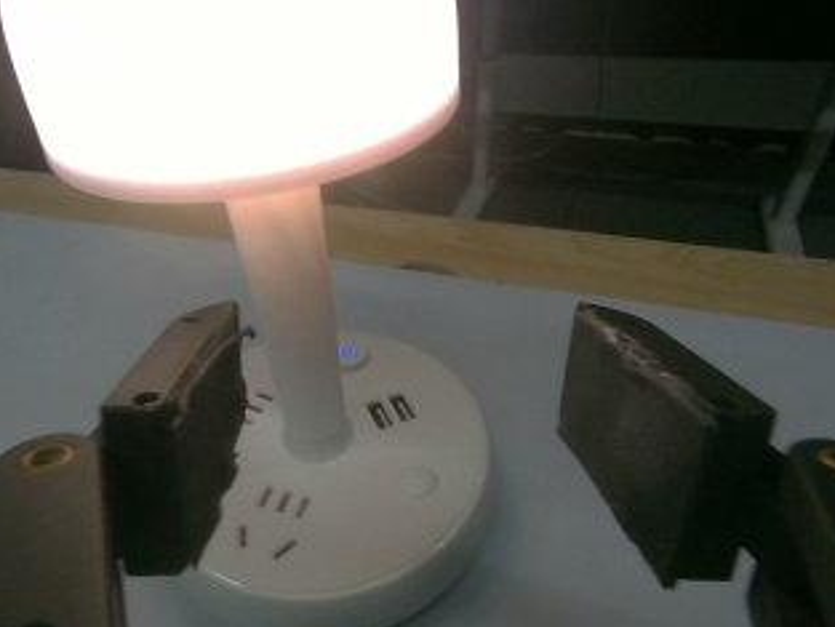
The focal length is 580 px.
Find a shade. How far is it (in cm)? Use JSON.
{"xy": [206, 97], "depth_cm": 9.4}
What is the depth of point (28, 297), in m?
0.336
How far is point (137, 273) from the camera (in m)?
0.348
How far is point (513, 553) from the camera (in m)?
0.194
